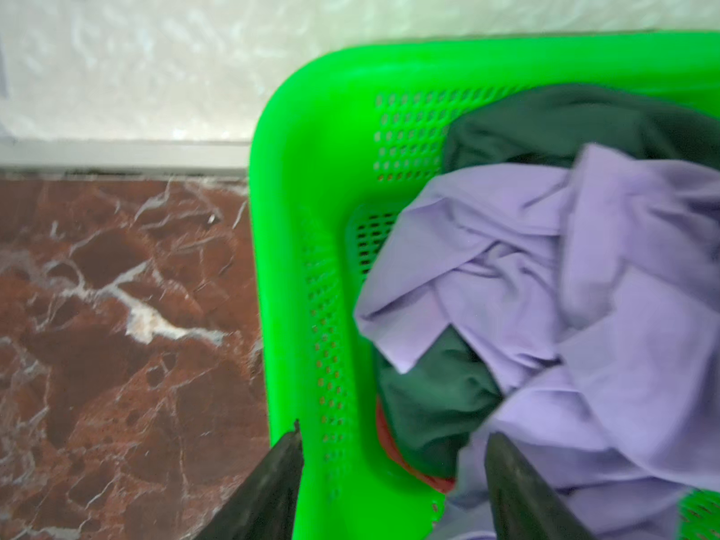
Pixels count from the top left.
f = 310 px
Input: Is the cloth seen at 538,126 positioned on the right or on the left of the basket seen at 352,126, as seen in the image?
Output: right
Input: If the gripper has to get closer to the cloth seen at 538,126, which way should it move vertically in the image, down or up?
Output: up
